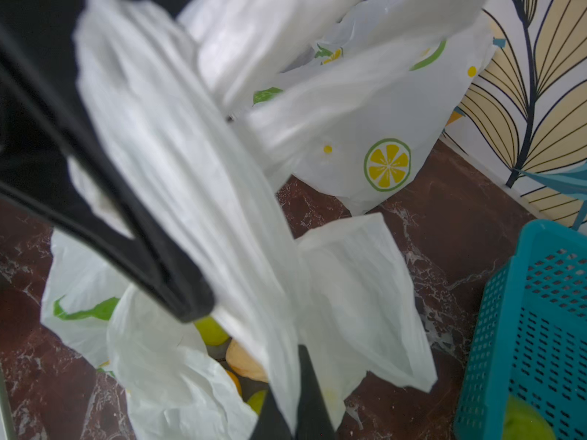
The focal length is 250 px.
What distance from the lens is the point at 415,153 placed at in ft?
1.088

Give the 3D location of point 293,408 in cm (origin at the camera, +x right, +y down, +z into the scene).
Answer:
(0.0, 4.6, 6.5)

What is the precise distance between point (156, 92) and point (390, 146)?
1.070 ft

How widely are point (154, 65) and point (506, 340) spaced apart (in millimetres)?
311

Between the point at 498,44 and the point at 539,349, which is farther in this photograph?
the point at 498,44

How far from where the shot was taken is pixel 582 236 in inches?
10.63

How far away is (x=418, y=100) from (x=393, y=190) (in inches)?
4.44

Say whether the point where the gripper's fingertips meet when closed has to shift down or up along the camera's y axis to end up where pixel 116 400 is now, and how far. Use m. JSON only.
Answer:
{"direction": "down", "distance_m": 0.145}

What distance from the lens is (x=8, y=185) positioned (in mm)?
60

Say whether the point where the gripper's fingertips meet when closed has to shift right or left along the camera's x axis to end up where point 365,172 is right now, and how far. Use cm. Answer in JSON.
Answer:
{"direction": "right", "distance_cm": 9.8}

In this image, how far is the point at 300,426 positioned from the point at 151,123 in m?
0.072

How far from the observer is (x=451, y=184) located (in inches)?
16.55

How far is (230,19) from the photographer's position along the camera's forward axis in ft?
0.171

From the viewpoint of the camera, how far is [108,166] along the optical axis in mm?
45

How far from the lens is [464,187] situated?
1.375ft

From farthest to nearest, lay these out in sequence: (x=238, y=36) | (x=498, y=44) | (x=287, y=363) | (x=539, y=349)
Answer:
(x=498, y=44), (x=539, y=349), (x=287, y=363), (x=238, y=36)

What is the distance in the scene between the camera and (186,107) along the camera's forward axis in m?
0.050

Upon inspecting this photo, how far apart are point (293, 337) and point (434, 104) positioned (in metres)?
0.355

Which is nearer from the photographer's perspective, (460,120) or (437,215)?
(437,215)

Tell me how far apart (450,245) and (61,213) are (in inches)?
17.03

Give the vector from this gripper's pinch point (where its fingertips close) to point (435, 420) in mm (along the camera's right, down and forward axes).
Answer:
(163, 164, 192)

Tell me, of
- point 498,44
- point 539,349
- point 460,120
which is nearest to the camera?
point 539,349

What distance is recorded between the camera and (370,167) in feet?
1.093

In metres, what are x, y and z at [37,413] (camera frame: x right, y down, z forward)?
(-0.289, 0.204, 0.280)

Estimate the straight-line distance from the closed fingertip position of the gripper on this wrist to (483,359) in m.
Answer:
0.281

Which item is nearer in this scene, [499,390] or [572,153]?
[499,390]

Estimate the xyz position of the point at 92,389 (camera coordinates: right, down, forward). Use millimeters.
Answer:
(-235, 186, 290)
